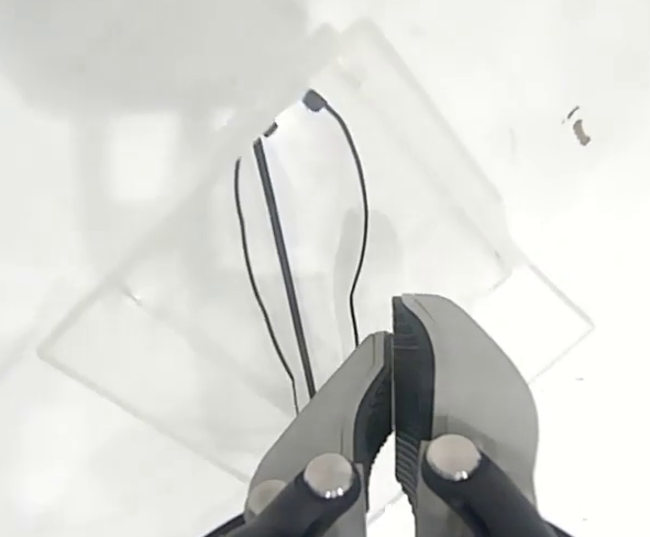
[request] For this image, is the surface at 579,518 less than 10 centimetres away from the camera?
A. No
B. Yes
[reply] A. No
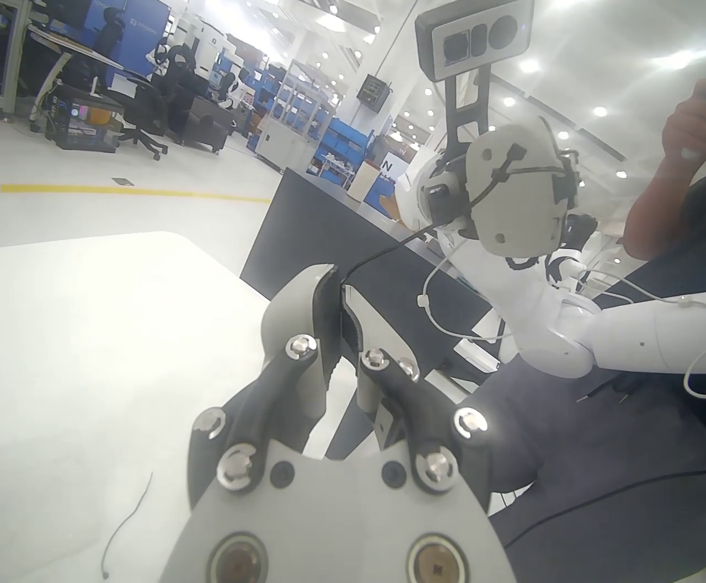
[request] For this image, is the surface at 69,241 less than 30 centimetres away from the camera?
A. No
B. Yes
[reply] A. No
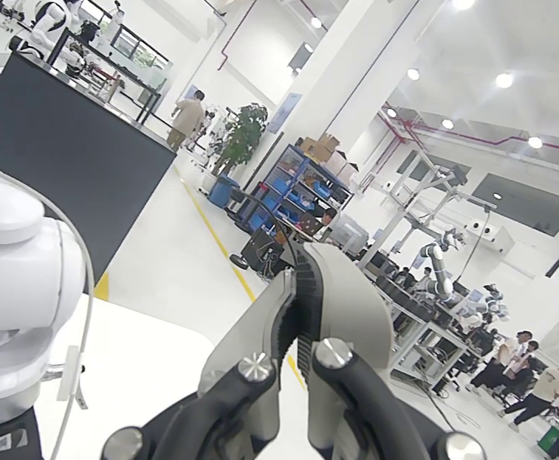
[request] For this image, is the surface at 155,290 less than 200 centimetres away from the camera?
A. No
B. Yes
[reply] A. No
